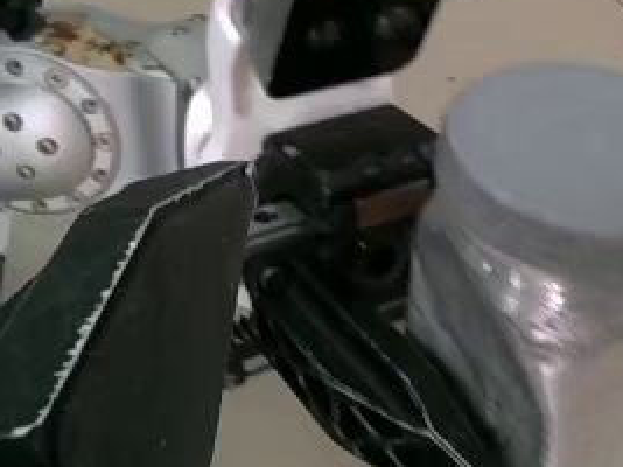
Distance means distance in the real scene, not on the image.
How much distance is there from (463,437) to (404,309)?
0.038 meters

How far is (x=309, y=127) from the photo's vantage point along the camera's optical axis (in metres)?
0.216

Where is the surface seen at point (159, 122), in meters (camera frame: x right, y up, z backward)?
(-0.044, 0.033, -0.280)

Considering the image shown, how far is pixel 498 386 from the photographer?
0.491 ft

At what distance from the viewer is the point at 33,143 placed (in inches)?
11.07

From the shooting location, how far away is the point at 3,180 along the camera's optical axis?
0.292 metres

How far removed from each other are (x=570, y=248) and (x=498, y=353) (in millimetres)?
24

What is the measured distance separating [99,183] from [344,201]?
0.117 m

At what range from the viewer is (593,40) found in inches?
22.51

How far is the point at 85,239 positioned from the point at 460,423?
0.097 metres

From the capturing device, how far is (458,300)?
0.152 meters

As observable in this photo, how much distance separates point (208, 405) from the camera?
0.300 ft

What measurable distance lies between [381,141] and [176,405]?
0.138 meters

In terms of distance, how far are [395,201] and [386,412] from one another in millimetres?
51

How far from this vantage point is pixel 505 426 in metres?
0.152

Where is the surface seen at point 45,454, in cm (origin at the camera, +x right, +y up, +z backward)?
(-1.6, -1.4, -6.3)

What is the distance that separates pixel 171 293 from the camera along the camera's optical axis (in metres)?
0.080

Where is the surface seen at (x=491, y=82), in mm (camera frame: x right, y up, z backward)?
(32, 27, -162)
